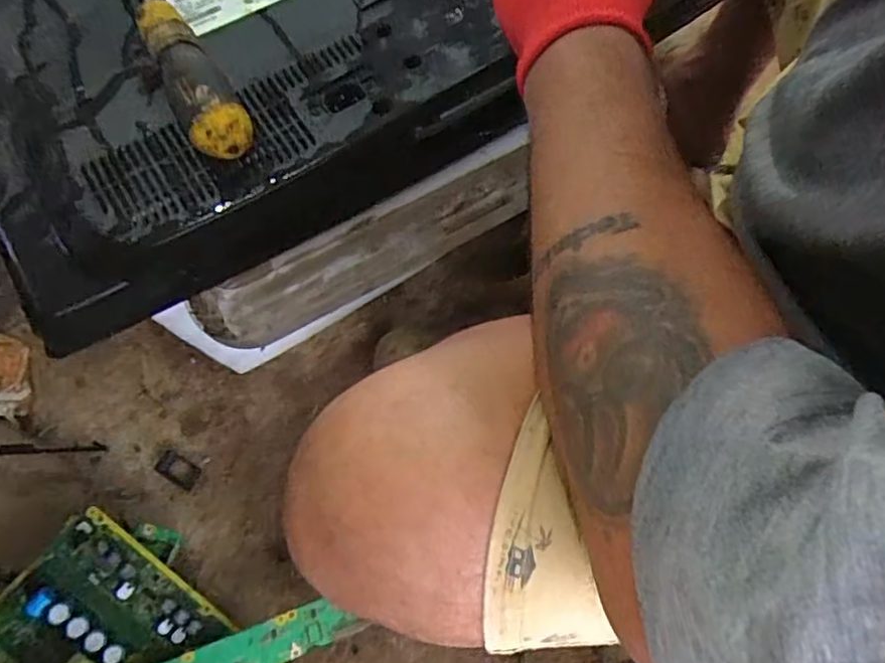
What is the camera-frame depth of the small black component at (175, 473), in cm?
68.9
